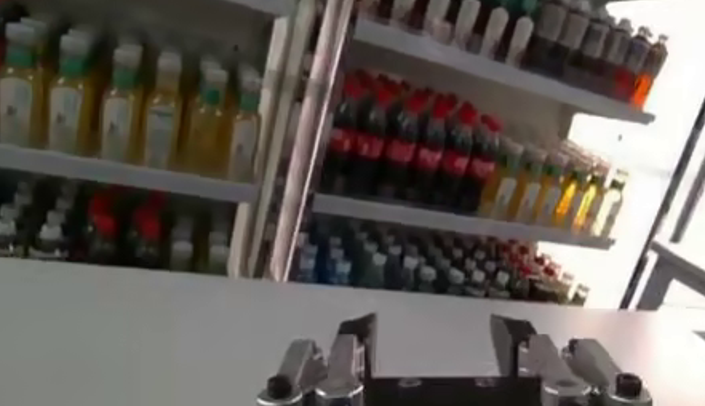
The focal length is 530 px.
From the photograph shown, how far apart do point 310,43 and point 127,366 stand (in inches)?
26.32

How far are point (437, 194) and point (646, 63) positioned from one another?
2.191 ft

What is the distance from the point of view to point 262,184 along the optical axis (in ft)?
3.444

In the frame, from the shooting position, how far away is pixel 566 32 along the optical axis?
1199mm

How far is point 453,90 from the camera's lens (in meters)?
1.504

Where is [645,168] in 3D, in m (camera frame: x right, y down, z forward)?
(1.306, -0.153, 2.211)

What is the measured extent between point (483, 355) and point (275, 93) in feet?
2.278

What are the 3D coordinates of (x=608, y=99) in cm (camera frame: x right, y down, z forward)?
(65.6, -26.4, 127.9)

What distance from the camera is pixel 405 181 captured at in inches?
46.80

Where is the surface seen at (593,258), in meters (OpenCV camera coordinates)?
(0.948, 0.217, 1.972)

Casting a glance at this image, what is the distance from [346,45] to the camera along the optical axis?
3.043 feet

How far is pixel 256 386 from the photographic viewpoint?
1.338 ft

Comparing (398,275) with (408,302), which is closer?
(408,302)

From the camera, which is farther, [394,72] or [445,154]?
[394,72]

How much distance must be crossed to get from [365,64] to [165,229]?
64.9cm

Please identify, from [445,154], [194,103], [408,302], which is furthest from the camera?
[445,154]

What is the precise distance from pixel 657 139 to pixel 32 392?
2.417 meters

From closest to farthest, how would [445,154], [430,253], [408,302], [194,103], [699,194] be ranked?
1. [408,302]
2. [194,103]
3. [445,154]
4. [430,253]
5. [699,194]

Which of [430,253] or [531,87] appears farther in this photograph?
[430,253]

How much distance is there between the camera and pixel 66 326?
0.419 m

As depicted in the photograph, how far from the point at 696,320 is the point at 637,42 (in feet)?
6.733

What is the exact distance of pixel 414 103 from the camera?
1.147m

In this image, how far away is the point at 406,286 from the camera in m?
1.242
